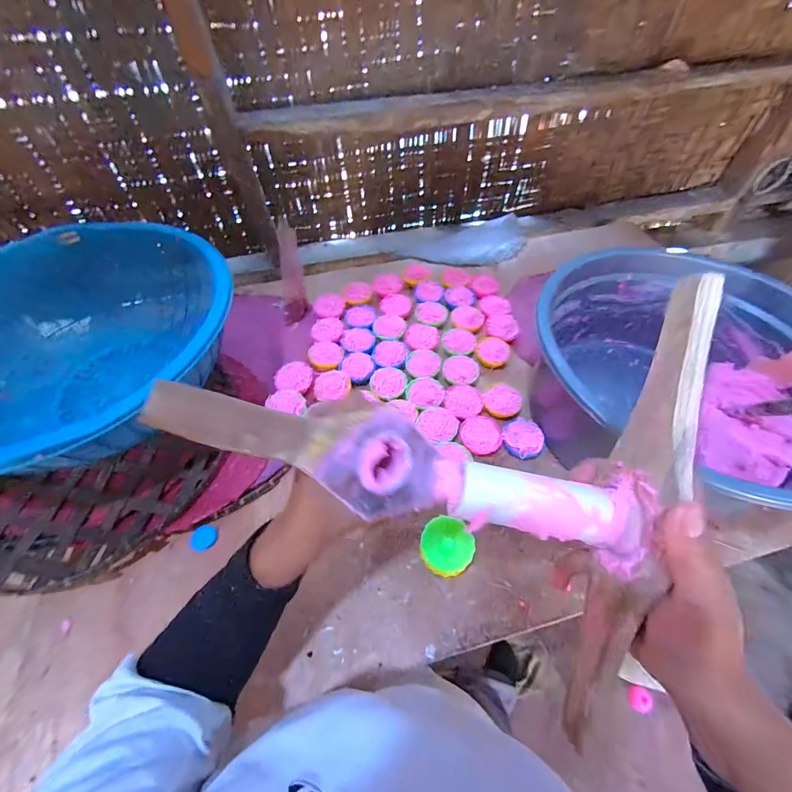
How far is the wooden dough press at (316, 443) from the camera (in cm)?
23.4
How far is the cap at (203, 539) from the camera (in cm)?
47.2
